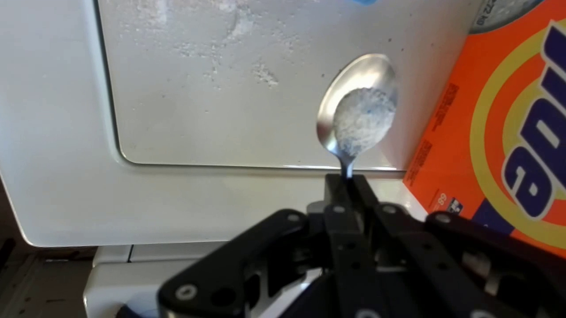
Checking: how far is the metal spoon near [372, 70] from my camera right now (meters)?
0.142 meters.
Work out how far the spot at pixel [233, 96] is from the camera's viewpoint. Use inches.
9.9 inches.
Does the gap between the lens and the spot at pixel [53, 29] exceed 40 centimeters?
No.
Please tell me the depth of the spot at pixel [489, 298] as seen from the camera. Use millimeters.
75 millimeters.
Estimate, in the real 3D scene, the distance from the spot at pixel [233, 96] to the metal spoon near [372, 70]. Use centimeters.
13.6 centimeters.
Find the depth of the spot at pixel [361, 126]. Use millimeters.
149 millimeters.
